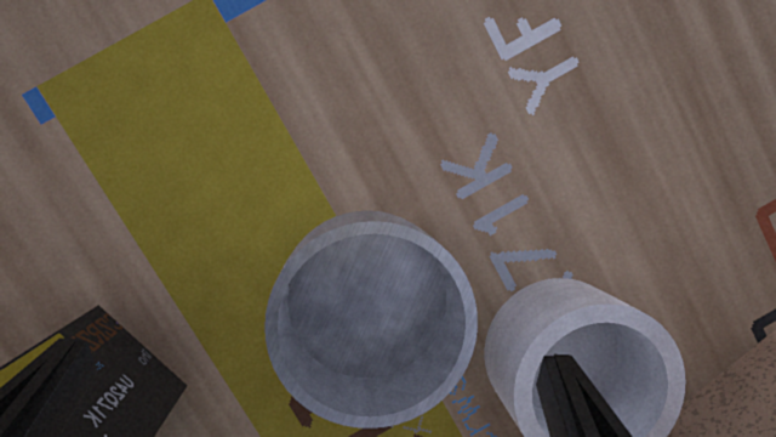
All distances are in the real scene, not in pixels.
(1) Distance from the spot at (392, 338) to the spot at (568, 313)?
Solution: 4.9 centimetres
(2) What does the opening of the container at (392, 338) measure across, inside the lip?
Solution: 4.5 centimetres
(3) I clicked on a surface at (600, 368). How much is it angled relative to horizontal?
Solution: 0 degrees
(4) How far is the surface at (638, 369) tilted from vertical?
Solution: 0 degrees
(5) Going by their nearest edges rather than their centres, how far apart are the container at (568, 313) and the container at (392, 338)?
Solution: 1.3 centimetres
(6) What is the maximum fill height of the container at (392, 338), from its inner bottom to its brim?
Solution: 2.3 centimetres
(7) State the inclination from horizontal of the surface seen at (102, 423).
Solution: 90 degrees
